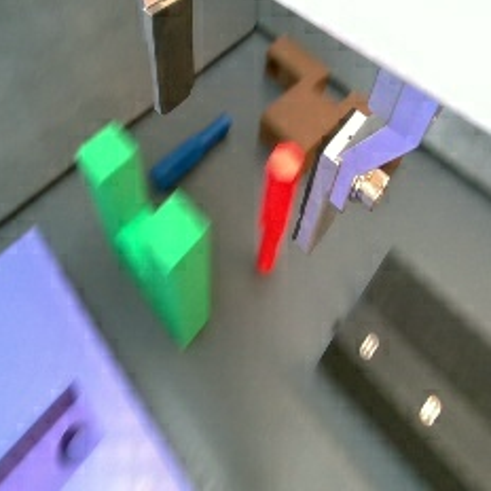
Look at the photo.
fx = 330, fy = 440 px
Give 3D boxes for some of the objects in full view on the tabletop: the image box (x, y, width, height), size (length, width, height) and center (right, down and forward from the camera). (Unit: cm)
green block: [116, 190, 96, 157]; [7.0, 3.6, 9.9]; [-6.0, 0.6, 24.3] cm
red peg: [256, 142, 49, 131]; [9.8, 2.2, 9.9]; [3.9, -4.7, 28.5] cm
green block: [76, 123, 72, 118]; [3.6, 3.4, 9.9]; [-9.8, -2.4, 25.8] cm

